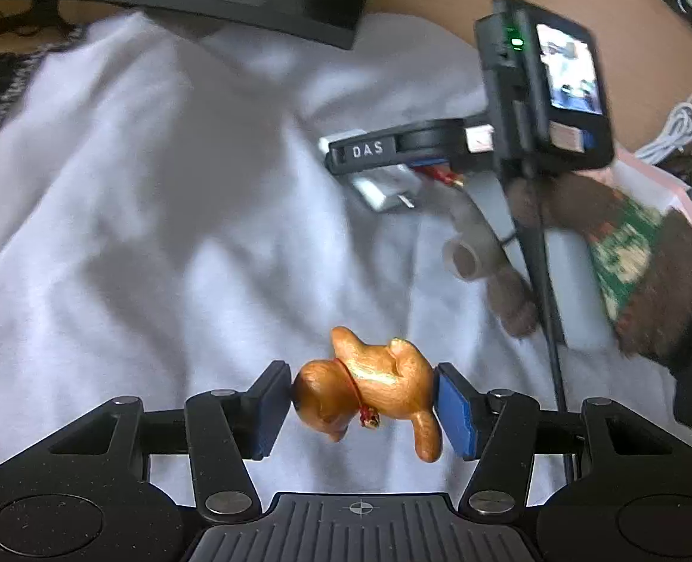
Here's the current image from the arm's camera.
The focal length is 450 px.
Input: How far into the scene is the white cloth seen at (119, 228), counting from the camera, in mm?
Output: 208 mm
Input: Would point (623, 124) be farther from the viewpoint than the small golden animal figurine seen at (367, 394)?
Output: Yes
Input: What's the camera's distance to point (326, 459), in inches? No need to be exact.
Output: 7 in
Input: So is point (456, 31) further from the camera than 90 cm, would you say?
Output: No
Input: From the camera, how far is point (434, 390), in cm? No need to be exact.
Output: 13 cm
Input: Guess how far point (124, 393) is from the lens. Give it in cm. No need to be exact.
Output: 17 cm
